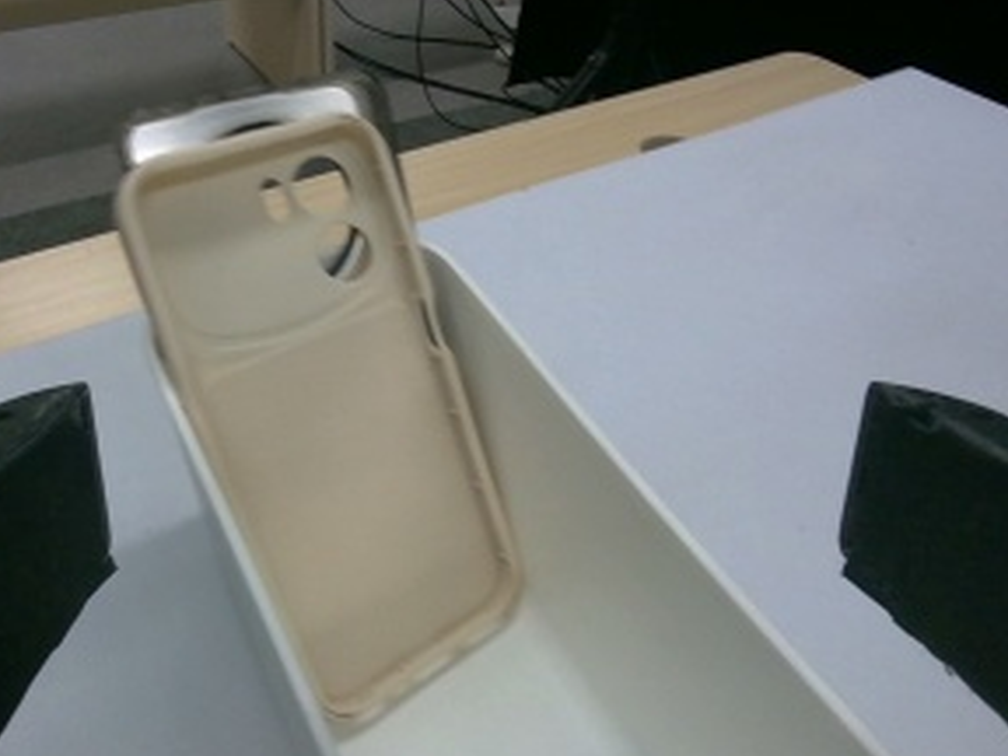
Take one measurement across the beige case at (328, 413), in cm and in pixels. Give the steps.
Physical span ≈ 17.2 cm
Opposite edges: (237, 139), (417, 680)
Span in pixels = √((417 - 237)² + (680 - 139)²) = 570 px
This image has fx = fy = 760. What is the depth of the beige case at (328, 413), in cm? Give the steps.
Distance = focal length × physical span / span in pixels = 760 × 17.2 / 570 = 22.9 cm
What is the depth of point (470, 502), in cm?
25.1
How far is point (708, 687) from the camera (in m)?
0.182
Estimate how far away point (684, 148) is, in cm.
49.5
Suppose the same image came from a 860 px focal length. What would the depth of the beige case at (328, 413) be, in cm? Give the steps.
Distance = focal length × physical span / span in pixels = 860 × 17.2 / 570 = 26.0 cm
